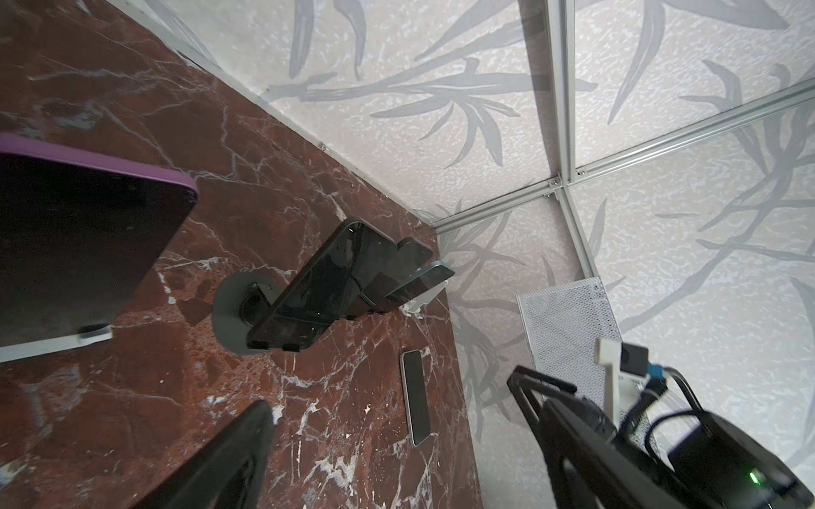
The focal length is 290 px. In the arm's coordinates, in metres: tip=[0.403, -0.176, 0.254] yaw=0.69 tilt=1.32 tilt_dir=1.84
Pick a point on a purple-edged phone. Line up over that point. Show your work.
Purple-edged phone: pixel (94, 213)
Going straight down, the gripper lands at: (107, 450)
Offset right in the picture ≈ -0.082 m
Offset up in the picture ≈ 0.075 m
Picture right, in the arm's axes = (cos(yaw), sin(yaw)) = (cos(0.69), sin(0.69)) = (0.771, 0.637)
Picture up, in the arm's axes = (-sin(yaw), cos(yaw)) = (-0.637, 0.771)
Move = offset right · picture right + offset up · picture up = -0.082 · (0.771, 0.637) + 0.075 · (-0.637, 0.771) = (-0.111, 0.006) m
Target = tip + move = (0.403, -0.176) + (-0.111, 0.006) = (0.292, -0.170) m
Length of the move = √((-0.111)² + 0.006²) = 0.111 m
Already lined up (within 0.02 m)? 0.111 ≥ 0.02, so no
